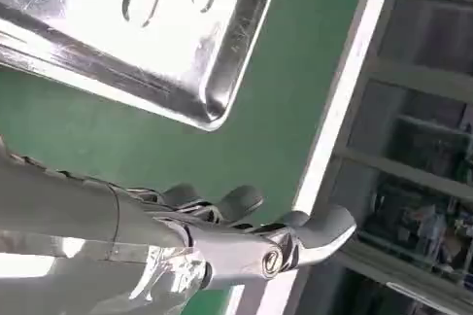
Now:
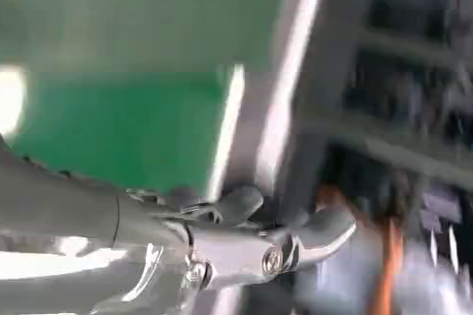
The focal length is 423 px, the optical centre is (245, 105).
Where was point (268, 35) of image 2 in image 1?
[292, 180]
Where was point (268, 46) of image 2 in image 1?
[292, 190]
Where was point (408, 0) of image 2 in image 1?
[430, 128]
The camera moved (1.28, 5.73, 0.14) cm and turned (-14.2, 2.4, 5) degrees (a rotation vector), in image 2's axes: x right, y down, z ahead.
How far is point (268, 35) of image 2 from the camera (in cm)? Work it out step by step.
Match in image 1: (292, 180)
Lens distortion: small
Corrected for the turn = (292, 180) rotated by (14.2, -2.4, -5) degrees = (275, 71)
Parallax in y = 71 − 35 = 36 px
Pixels from centre = 71 − 105 = -34 px
Depth = (focal length × move down − pixels from centre × move ahead) ÷ parallax = (423 × 5.73 − (-34) × 0.14) ÷ 36 = (2423.79 − (-4.76)) ÷ 36 = 2428.55 ÷ 36 = 67.5 cm
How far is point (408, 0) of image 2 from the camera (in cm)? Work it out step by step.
Match in image 1: (430, 128)
Lens distortion: small
Corrected for the turn = (430, 128) rotated by (14.2, -2.4, -5) degrees = (410, 7)
Parallax in y = 7 − 0 = 7 px, too small to triangulate
Estimated depth ≈ 288.3 cm
